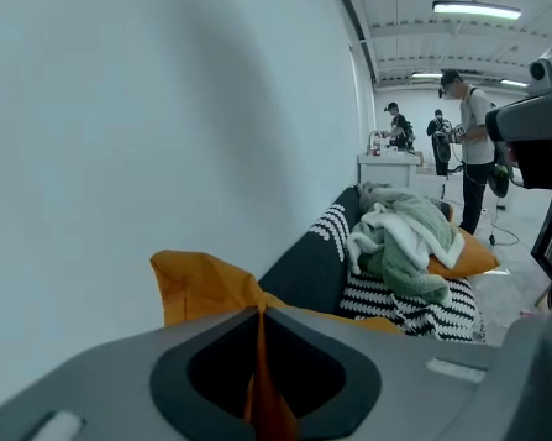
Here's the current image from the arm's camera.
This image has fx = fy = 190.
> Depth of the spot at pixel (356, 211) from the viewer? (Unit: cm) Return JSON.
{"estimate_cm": 91.1}
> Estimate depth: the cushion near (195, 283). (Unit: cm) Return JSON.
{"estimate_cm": 11.8}
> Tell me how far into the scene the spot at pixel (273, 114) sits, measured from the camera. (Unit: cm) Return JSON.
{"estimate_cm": 40.2}
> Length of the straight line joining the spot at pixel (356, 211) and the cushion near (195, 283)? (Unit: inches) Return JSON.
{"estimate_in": 36.2}
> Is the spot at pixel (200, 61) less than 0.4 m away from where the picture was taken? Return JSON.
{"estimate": true}
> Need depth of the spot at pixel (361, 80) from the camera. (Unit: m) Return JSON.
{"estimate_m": 2.573}
